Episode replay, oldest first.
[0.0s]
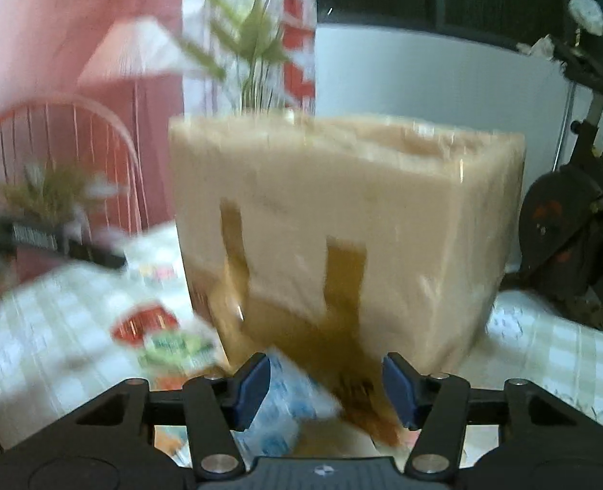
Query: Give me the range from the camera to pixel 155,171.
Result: Somewhere near 68.2 centimeters.
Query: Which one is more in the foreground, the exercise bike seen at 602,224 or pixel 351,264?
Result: Pixel 351,264 is closest.
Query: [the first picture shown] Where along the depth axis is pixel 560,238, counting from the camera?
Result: Depth: 104.9 centimeters.
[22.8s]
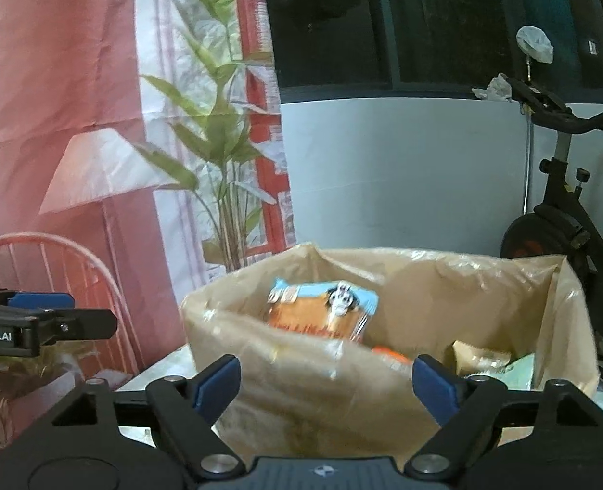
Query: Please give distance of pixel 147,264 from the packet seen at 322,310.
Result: Roughly 44.0 centimeters.
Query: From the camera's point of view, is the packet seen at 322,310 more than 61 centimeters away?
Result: no
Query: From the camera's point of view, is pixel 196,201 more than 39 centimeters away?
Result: yes
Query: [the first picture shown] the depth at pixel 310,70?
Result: Somewhere near 87.3 centimeters.
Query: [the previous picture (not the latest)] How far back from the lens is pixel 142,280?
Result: Depth: 49.4 centimeters.
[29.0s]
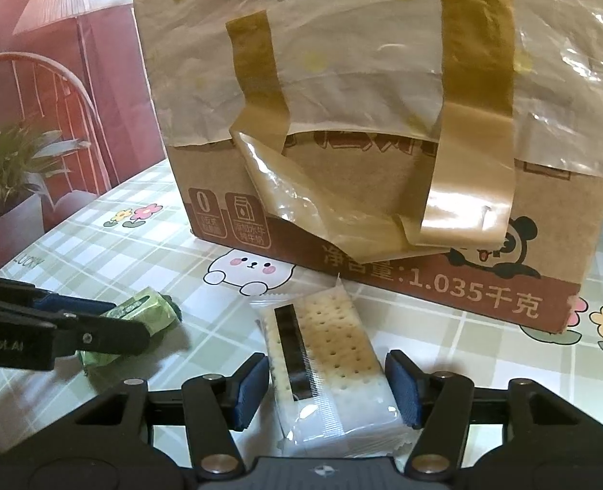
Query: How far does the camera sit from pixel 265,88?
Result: 17.4 centimeters from the camera.
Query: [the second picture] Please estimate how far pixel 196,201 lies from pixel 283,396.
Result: About 55.6 centimeters.
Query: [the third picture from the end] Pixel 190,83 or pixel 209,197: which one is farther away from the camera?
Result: It would be pixel 190,83.
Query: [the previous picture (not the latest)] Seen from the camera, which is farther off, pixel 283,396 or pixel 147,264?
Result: Pixel 147,264 lies farther out.
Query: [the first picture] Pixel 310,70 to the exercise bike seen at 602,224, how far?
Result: roughly 102.3 centimeters
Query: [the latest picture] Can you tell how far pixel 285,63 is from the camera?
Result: I'd say 15.9 centimeters.
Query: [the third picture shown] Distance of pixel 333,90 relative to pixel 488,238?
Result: Approximately 9.6 centimeters.
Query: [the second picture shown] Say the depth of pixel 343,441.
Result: 19.7 centimeters from the camera.
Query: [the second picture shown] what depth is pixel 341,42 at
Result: 129.3 centimeters.
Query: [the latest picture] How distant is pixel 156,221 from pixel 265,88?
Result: 24.0 centimeters or so.
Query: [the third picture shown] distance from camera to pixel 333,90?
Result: Roughly 15.4 centimeters from the viewpoint.
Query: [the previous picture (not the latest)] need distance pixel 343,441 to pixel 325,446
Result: Estimated: 1.8 centimeters.
